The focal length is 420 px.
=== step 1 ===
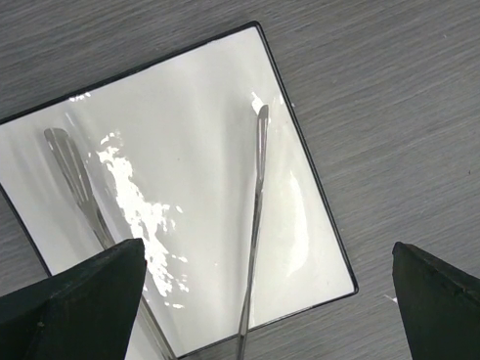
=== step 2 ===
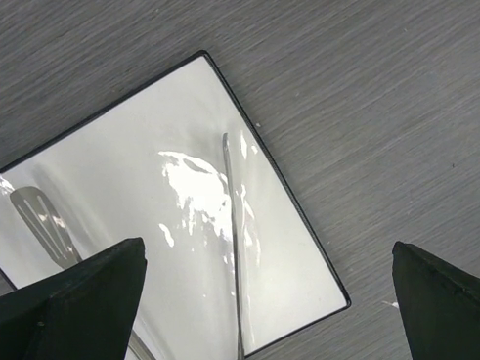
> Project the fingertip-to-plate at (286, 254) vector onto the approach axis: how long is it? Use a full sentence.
Ignoring sideways offset, the plate at (286, 254) is ahead of the fingertips along the gripper's axis by 9.1 cm.
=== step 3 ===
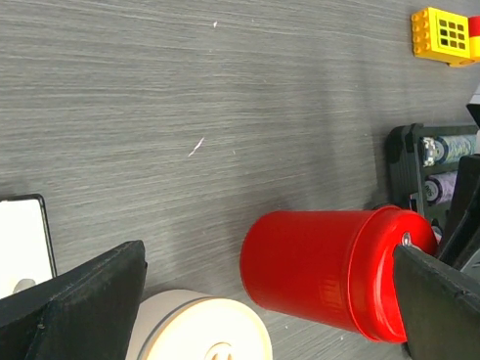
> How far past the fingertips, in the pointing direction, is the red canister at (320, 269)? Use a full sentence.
The axial distance from the jaws to the red canister at (320, 269) is 9.3 cm.
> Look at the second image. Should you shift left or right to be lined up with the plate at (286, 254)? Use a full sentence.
Relative to the end effector, the plate at (286, 254) falls on the right.
